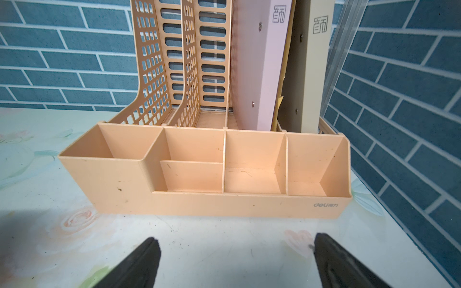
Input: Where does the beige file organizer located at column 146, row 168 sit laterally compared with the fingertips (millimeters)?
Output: Left: 93 mm.
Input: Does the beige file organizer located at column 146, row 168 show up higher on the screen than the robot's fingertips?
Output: Yes.
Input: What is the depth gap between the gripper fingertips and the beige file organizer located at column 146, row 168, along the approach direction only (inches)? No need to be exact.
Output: 3 in.
